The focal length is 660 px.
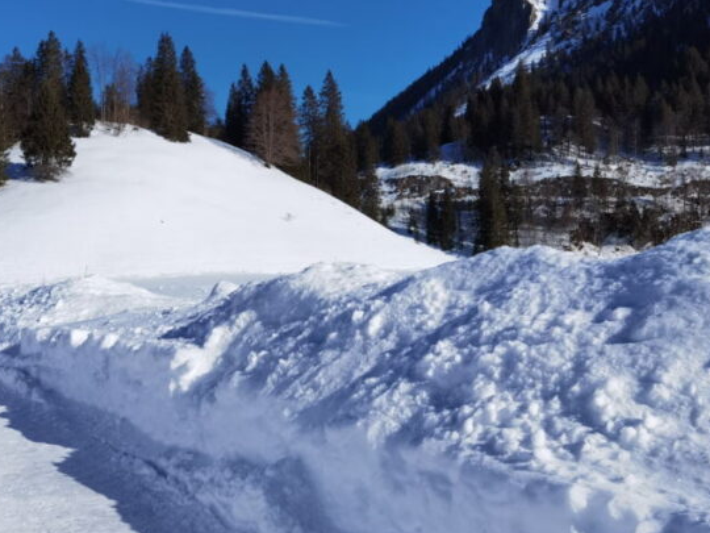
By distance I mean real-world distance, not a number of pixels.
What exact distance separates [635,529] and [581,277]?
3620mm

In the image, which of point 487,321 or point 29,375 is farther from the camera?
point 29,375

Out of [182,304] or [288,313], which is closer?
[288,313]

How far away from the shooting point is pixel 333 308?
8093 millimetres

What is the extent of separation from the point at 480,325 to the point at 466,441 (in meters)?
1.82

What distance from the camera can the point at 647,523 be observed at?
12.6ft

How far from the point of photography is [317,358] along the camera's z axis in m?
7.14

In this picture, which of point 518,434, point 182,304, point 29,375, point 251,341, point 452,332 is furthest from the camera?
point 182,304

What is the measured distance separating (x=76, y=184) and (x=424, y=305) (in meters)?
46.0

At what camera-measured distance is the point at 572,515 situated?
409 cm

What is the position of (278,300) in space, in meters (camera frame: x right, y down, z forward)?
(-1.05, 0.45, 8.91)

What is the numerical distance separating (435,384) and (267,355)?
7.42 feet

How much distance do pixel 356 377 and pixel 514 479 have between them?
235 cm

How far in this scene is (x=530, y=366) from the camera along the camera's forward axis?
5.93 metres

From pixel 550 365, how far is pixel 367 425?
5.24ft

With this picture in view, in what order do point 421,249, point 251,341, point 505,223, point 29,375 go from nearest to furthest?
point 251,341, point 29,375, point 421,249, point 505,223

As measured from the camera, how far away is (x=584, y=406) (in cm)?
538

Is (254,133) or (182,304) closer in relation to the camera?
(182,304)

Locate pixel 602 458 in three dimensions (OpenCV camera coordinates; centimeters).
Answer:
(157, 123, 478)

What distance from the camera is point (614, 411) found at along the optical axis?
5.26 m

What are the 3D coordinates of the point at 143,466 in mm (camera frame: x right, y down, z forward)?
(-2233, 2092, 6975)

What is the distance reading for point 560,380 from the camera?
5691mm

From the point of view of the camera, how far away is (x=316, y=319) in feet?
26.4
